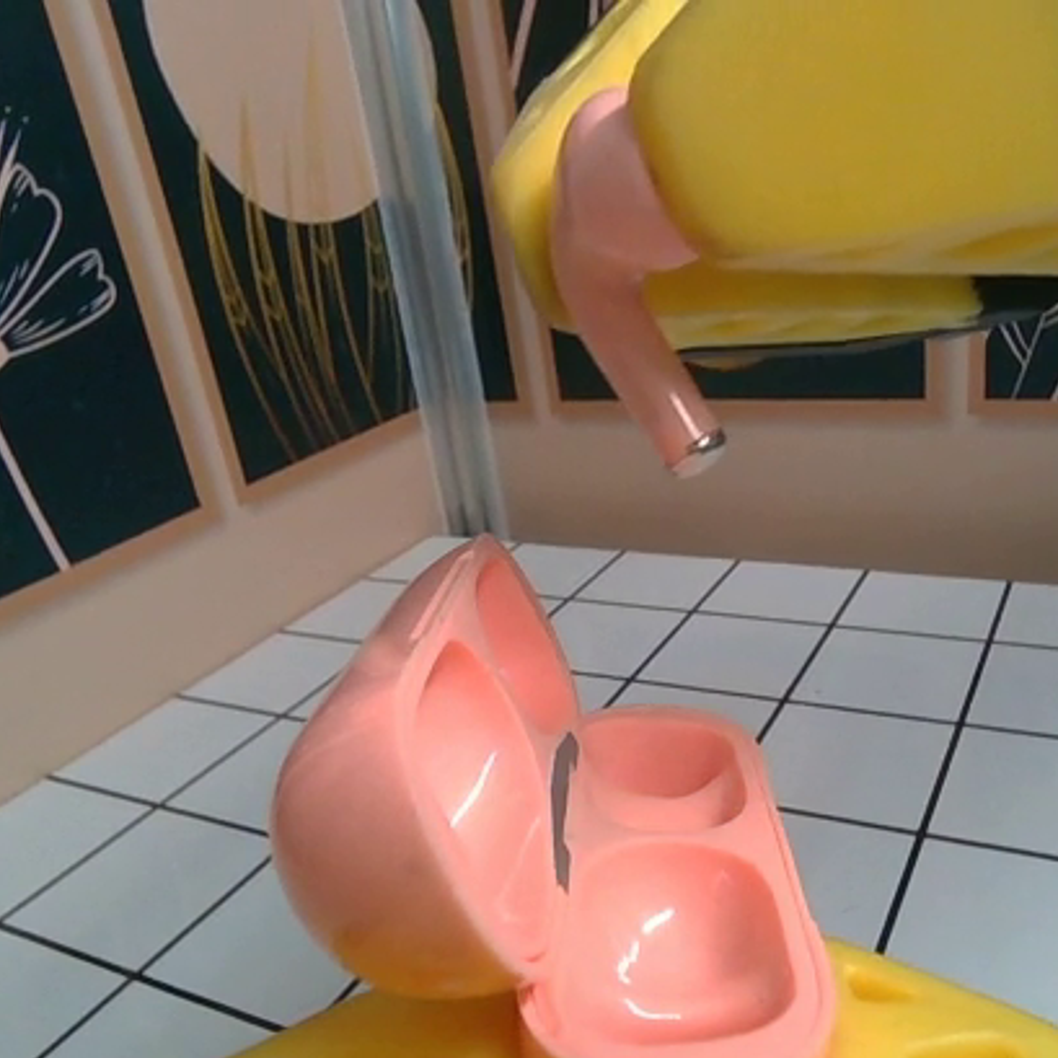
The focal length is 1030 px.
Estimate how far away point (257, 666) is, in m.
0.720
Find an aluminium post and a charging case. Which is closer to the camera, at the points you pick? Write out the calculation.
Aluminium post: at (420, 259), depth ≈ 85.4 cm
Charging case: at (653, 932), depth ≈ 7.6 cm
Depths: 7.6 < 85.4
Closer to the camera: charging case
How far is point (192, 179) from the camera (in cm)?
66.9
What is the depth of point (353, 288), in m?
0.814
